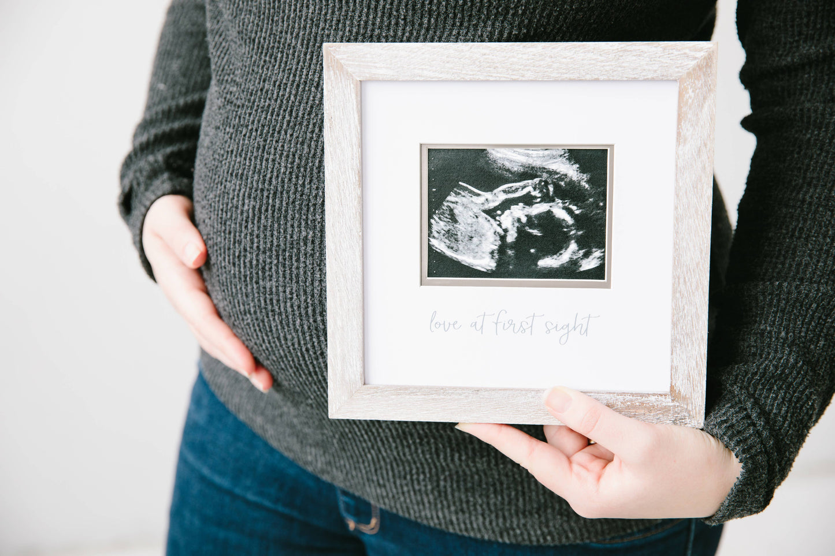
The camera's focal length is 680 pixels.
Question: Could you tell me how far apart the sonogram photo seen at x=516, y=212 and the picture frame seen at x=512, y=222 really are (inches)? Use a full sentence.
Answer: The 3D distance between the sonogram photo seen at x=516, y=212 and the picture frame seen at x=512, y=222 comes to 0.2 inches.

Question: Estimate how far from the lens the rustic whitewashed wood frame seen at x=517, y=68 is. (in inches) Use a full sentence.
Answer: The camera is separated from the rustic whitewashed wood frame seen at x=517, y=68 by 14.0 inches.

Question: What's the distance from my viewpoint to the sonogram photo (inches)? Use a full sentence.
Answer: In this image, the depth of the sonogram photo is roughly 14.8 inches.

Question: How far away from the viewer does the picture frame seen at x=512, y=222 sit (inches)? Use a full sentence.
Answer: The distance from the camera to the picture frame seen at x=512, y=222 is 14.8 inches.

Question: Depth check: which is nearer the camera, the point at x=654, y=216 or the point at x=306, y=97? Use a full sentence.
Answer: Of the point at x=306, y=97 and the point at x=654, y=216, the one nearer the lens is the point at x=654, y=216.

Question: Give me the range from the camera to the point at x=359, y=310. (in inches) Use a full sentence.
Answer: The point at x=359, y=310 has a depth from the camera of 15.1 inches.

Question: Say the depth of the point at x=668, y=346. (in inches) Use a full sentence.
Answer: The estimated depth of the point at x=668, y=346 from the camera is 14.8 inches.

